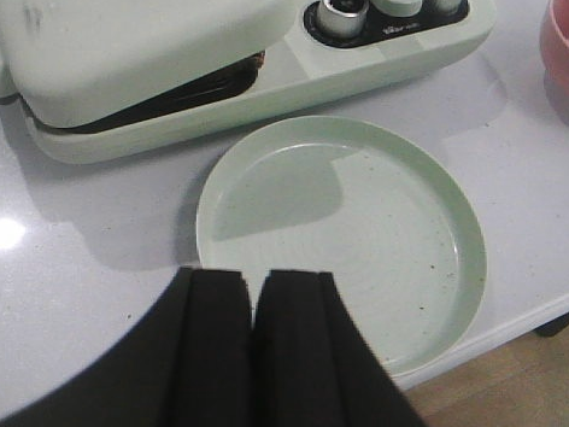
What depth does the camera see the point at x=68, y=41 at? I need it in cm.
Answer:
Somewhere near 31.0 centimetres.
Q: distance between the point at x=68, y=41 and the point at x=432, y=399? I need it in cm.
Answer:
Roughly 101.1 centimetres in a straight line.
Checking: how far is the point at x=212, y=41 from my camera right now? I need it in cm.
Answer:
32.0 centimetres.
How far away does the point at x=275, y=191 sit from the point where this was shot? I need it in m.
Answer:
Estimated at 0.403 metres.
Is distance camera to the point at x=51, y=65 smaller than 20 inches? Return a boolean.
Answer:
true
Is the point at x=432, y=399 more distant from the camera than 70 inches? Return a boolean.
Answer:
false
